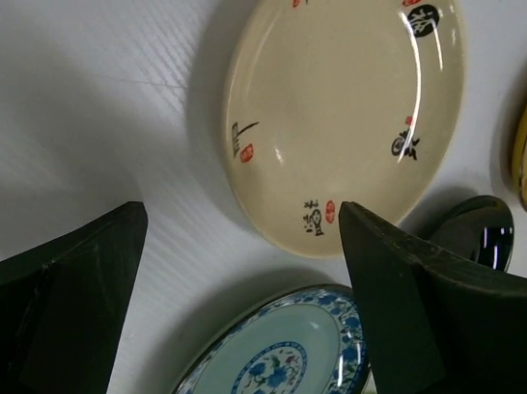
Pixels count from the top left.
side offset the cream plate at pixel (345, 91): right: 5.1 centimeters
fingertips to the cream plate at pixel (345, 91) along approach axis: 6.8 centimeters
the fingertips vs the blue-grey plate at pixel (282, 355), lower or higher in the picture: higher
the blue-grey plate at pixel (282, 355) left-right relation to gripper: right
